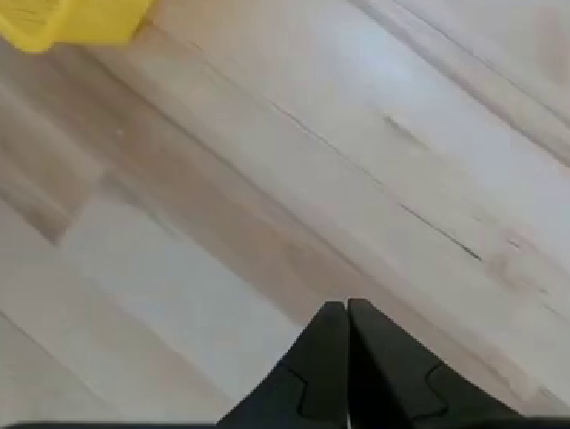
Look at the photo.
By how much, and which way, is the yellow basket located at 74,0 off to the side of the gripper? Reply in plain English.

The arm's lateral step to align the jaws with the yellow basket located at 74,0 is 77 mm to the left.

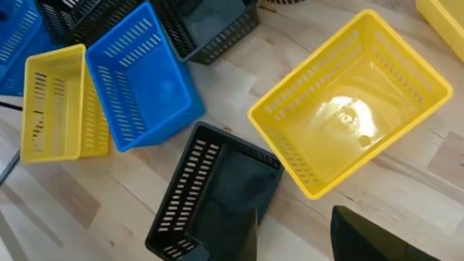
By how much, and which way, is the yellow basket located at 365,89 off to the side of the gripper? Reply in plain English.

The arm's lateral step to align the jaws with the yellow basket located at 365,89 is 95 mm to the right.

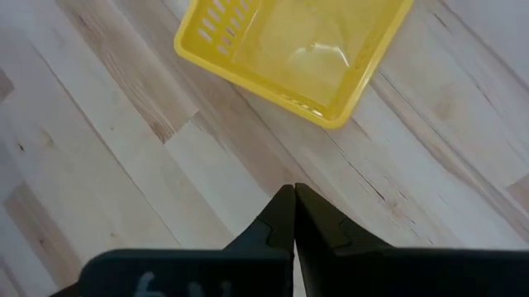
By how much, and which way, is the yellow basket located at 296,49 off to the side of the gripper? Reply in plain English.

The arm's lateral step to align the jaws with the yellow basket located at 296,49 is 10 mm to the right.

